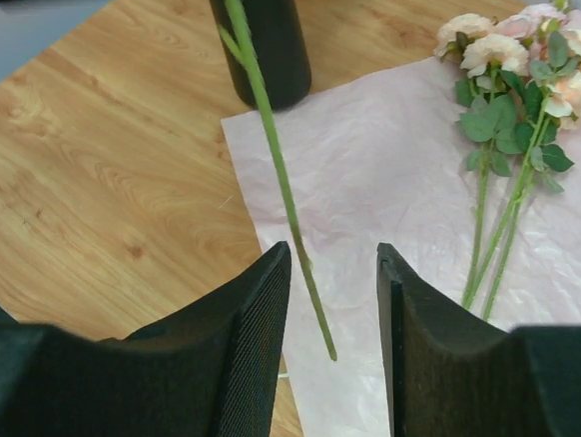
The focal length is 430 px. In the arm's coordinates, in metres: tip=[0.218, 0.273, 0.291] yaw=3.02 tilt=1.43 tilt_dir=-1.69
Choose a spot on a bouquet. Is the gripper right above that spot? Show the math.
Bouquet: pixel (533, 62)
Going straight down, the gripper lands at: (354, 384)
Offset right in the picture ≈ 0.205 m
Offset up in the picture ≈ 0.324 m
Picture right, in the arm's axes = (cos(yaw), sin(yaw)) = (cos(3.02), sin(3.02)) = (-0.993, 0.121)
Picture up, in the arm's axes = (-sin(yaw), cos(yaw)) = (-0.121, -0.993)
Move = offset right × picture right + offset up × picture up = 0.205 × (-0.993, 0.121) + 0.324 × (-0.121, -0.993) = (-0.243, -0.297) m
Goal = tip + move = (0.218, 0.273) + (-0.243, -0.297) = (-0.025, -0.024) m
Length of the move = √((-0.243)² + (-0.297)²) = 0.384 m
Lined up (within 0.02 m)? 0.384 ≥ 0.02, so no
